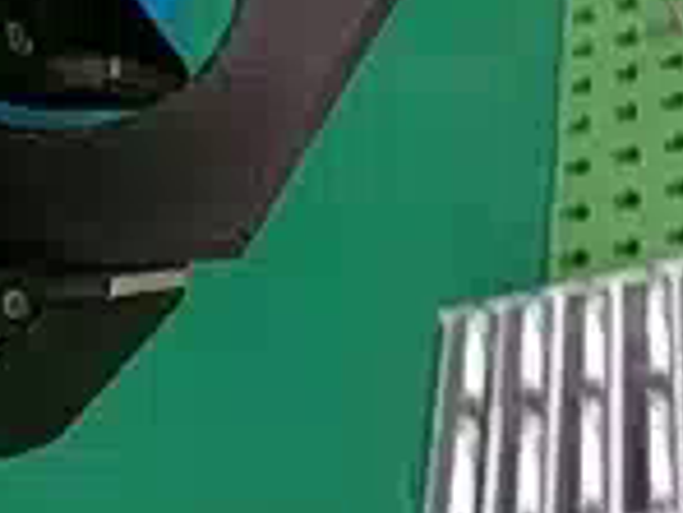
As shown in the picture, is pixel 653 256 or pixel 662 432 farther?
pixel 653 256

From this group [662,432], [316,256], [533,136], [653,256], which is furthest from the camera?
[533,136]

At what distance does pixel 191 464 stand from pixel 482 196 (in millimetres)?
364

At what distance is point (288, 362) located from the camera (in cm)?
57.1

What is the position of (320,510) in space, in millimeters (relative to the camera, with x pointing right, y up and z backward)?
(-8, -137, -571)

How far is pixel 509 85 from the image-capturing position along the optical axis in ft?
2.867

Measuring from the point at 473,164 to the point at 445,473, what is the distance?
0.857 feet

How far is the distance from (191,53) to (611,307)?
0.291 meters

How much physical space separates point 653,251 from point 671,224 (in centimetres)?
2.9

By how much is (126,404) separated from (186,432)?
37 millimetres

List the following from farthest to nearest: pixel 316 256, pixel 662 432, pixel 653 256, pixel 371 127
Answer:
pixel 653 256 > pixel 371 127 > pixel 316 256 > pixel 662 432

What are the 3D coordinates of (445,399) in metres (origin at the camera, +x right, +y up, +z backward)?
(0.070, -0.094, -0.666)

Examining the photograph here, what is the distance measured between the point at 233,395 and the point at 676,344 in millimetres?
253

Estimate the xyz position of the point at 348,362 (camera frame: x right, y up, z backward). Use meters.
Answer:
(0.007, -0.062, -0.613)

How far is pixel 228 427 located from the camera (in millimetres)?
528

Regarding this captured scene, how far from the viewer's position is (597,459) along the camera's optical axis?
0.574 metres

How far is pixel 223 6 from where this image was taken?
0.575 m

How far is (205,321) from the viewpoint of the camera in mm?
529

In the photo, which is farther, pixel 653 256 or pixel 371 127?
pixel 653 256

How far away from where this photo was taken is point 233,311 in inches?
21.48

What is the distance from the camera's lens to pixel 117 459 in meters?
0.473

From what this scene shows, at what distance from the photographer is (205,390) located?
52.1cm
